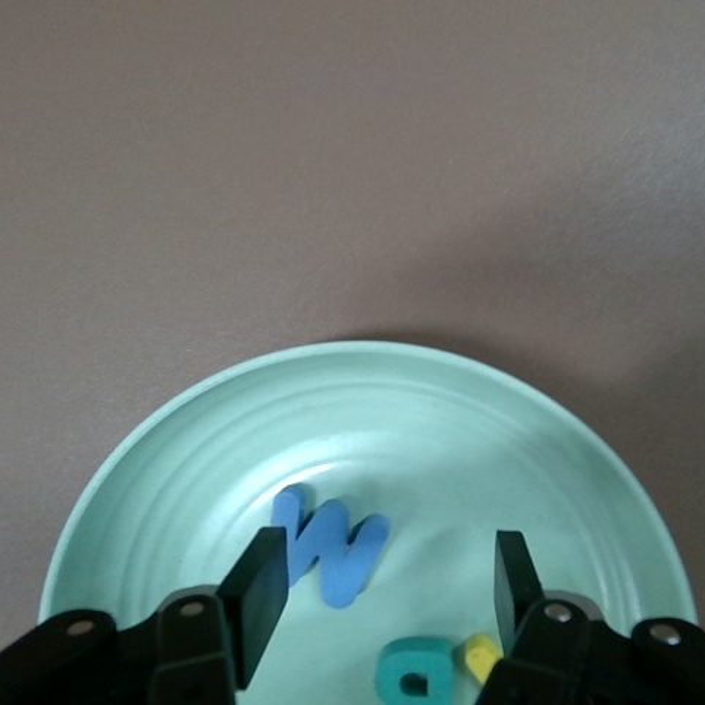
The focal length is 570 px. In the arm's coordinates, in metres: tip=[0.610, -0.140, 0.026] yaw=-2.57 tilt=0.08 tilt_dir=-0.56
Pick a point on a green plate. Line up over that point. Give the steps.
Green plate: at (423, 436)
Where the gripper would land: (398, 542)
Offset right in the picture ≈ 0.010 m
Offset up in the picture ≈ 0.035 m
Picture right, in the arm's axes = (cos(yaw), sin(yaw)) = (cos(-2.57), sin(-2.57)) = (-0.841, -0.541)
Picture up, in the arm's axes = (-sin(yaw), cos(yaw)) = (0.541, -0.841)
Move = offset right × picture right + offset up × picture up = 0.010 × (-0.841, -0.541) + 0.035 × (0.541, -0.841) = (0.011, -0.035) m
Goal = tip + move = (0.610, -0.140) + (0.011, -0.035) = (0.621, -0.175) m
Length of the move = √(0.011² + (-0.035)²) = 0.037 m
Lined up already (within 0.02 m)? 0.037 ≥ 0.02, so no
